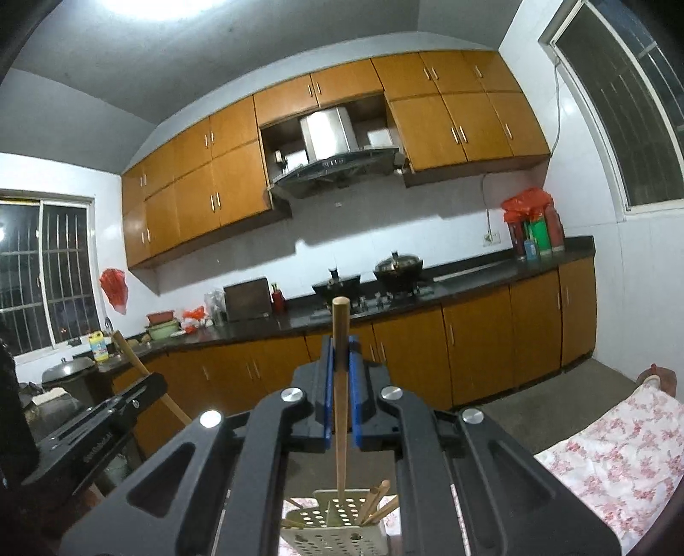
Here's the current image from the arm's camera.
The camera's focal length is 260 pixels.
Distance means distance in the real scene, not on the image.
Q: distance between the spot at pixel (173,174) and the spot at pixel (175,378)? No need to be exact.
1.6 m
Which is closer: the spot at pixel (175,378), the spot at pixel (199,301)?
The spot at pixel (175,378)
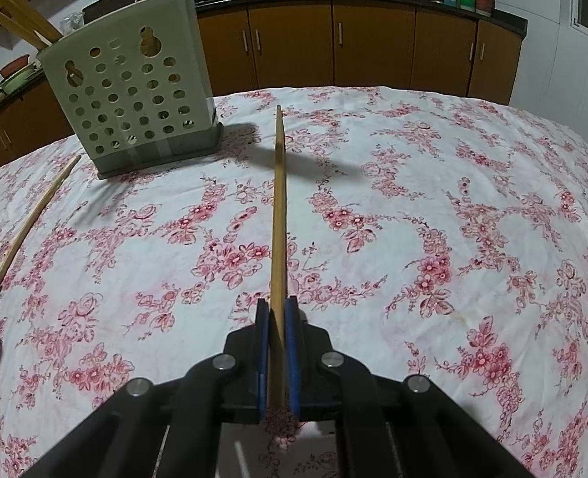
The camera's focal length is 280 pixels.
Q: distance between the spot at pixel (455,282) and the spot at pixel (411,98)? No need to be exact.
0.3 m
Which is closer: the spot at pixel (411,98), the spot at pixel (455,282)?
The spot at pixel (455,282)
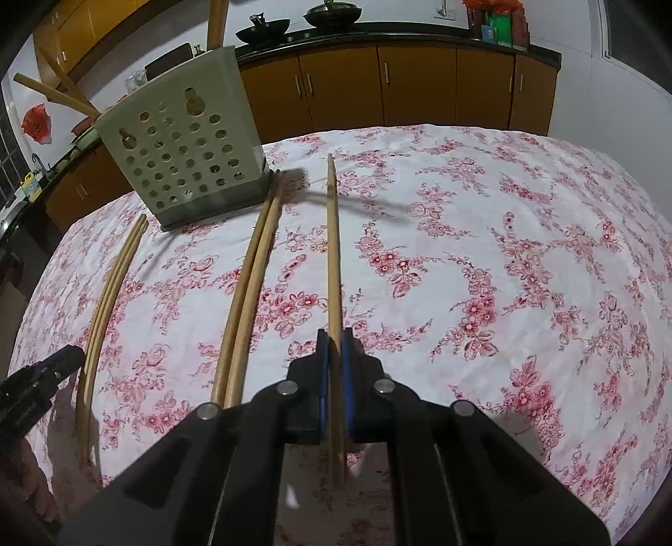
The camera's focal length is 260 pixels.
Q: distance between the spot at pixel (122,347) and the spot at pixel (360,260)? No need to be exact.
0.2 m
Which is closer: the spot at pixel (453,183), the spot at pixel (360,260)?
The spot at pixel (360,260)
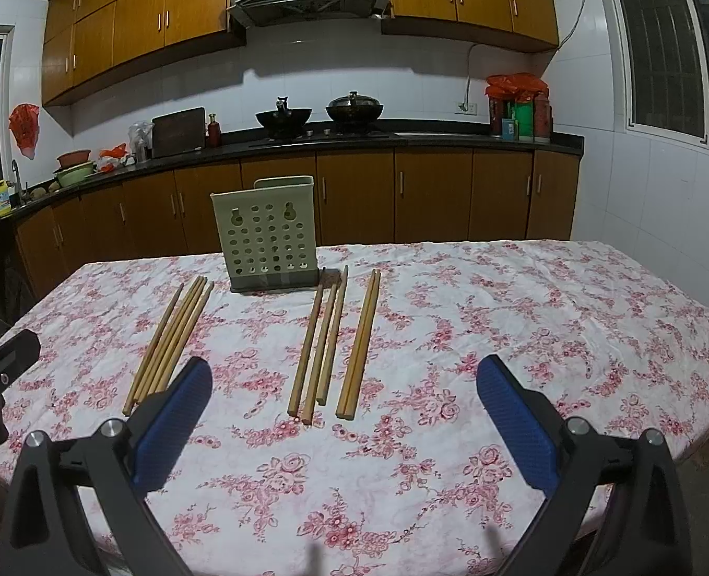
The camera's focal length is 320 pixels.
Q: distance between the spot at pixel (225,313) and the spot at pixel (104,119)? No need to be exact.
2.5 m
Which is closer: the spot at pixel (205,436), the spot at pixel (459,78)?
The spot at pixel (205,436)
